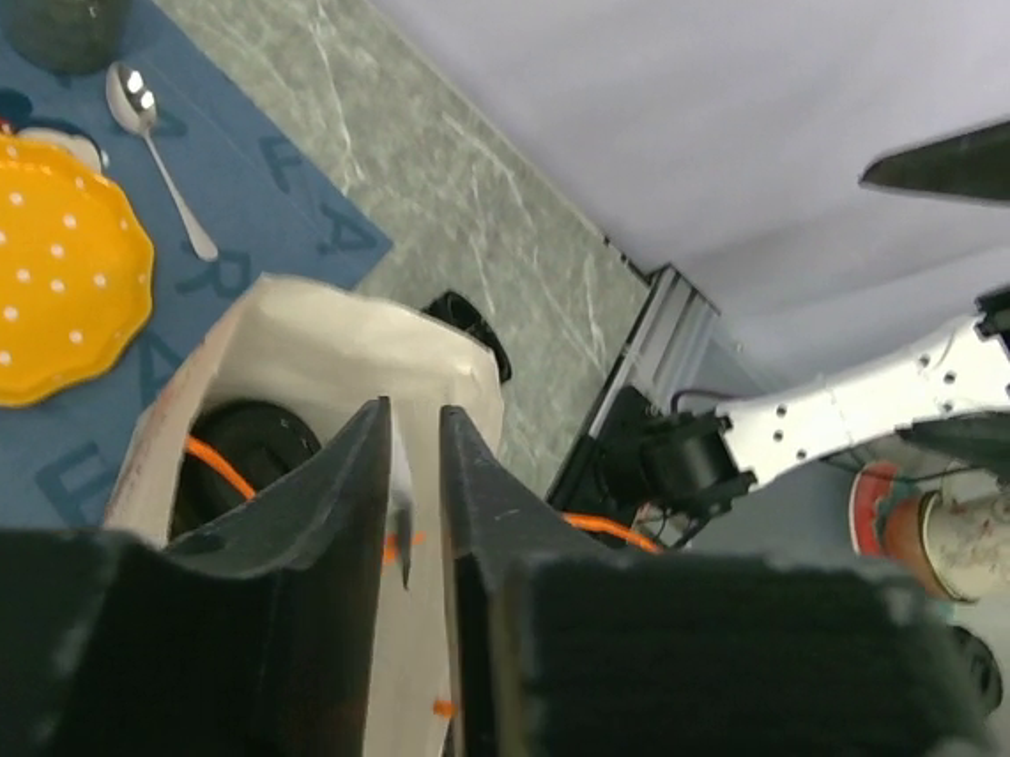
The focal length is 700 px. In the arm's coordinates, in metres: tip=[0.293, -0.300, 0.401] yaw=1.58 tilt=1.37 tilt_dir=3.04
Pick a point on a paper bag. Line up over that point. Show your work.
Paper bag: pixel (312, 349)
Where the gripper would land: (154, 585)
Error right in the picture ≈ 0.023 m
Error up in the picture ≈ 0.086 m
Picture right, in the arm's axes = (cos(yaw), sin(yaw)) = (cos(1.58), sin(1.58)) = (-0.009, 1.000)
Picture up, in the arm's axes = (-sin(yaw), cos(yaw)) = (-1.000, -0.009)
Move = error right × picture right + error up × picture up = 0.023 × (-0.009, 1.000) + 0.086 × (-1.000, -0.009) = (-0.086, 0.022) m
Goal = tip + move = (0.293, -0.300) + (-0.086, 0.022) = (0.207, -0.278) m
Length of the move = √((-0.086)² + 0.022²) = 0.089 m
Already lined up (within 0.02 m)? 0.089 ≥ 0.02, so no
